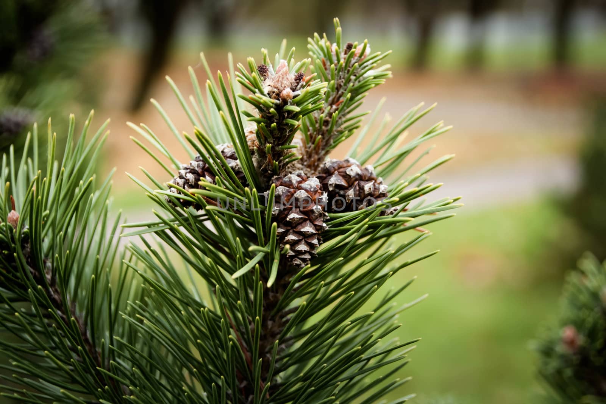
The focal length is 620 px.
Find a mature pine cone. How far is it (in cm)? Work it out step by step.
Location: (299, 216)
Edges: (297, 172), (302, 266)
Apparent span = sqrt((302 - 297)**2 + (266 - 172)**2) = 94 px
Physical span ~ 3.8 cm
Depth = focal length * physical span / apparent span = 620 * 3.8 / 94 = 25.1 cm
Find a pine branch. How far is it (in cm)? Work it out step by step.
Location: (339, 93)
Edges: (314, 172), (356, 42)
Apparent span = sqrt((356 - 314)**2 + (172 - 42)**2) = 137 px
Physical span ~ 6.3 cm
Depth = focal length * physical span / apparent span = 620 * 6.3 / 137 = 28.5 cm
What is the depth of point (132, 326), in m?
0.293
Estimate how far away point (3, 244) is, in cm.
26.3
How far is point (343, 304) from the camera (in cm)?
27.2
